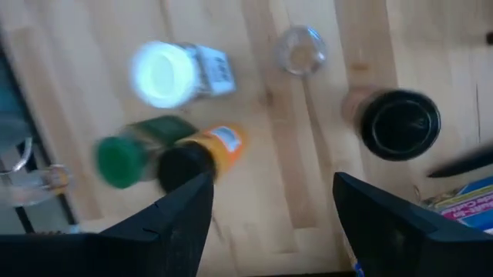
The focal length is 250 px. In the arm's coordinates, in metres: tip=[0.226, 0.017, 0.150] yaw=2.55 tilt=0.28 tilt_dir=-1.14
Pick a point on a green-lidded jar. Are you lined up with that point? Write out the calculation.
Green-lidded jar: at (129, 151)
Going straight down, the gripper lands at: (297, 124)
Offset right in the image ≈ -0.125 m
Offset up in the image ≈ -0.009 m
Image right, in the arm's axes = (cos(yaw), sin(yaw)) = (cos(2.55), sin(2.55)) = (-0.830, 0.558)
Image up, in the arm's axes = (-sin(yaw), cos(yaw)) = (-0.558, -0.830)
Move = offset right * image right + offset up * image up = -0.125 * (-0.830, 0.558) + (-0.009) * (-0.558, -0.830) = (0.109, -0.062) m
Target = tip + move = (0.226, 0.017) + (0.109, -0.062) = (0.335, -0.045) m
Length of the move = sqrt(0.109^2 + (-0.062)^2) = 0.125 m
Lined up (within 0.02 m)? 0.125 >= 0.02, so no
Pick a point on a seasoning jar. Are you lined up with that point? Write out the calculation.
Seasoning jar: at (182, 72)
Going straight down, the gripper lands at: (297, 124)
Offset right in the image ≈ -0.076 m
Offset up in the image ≈ 0.050 m
Image right, in the arm's axes = (cos(yaw), sin(yaw)) = (cos(2.55), sin(2.55)) = (-0.830, 0.558)
Image up, in the arm's axes = (-sin(yaw), cos(yaw)) = (-0.558, -0.830)
Move = offset right * image right + offset up * image up = -0.076 * (-0.830, 0.558) + 0.050 * (-0.558, -0.830) = (0.035, -0.084) m
Target = tip + move = (0.226, 0.017) + (0.035, -0.084) = (0.261, -0.067) m
Length of the move = sqrt(0.035^2 + (-0.084)^2) = 0.091 m
Lined up (within 0.02 m)? 0.091 >= 0.02, so no
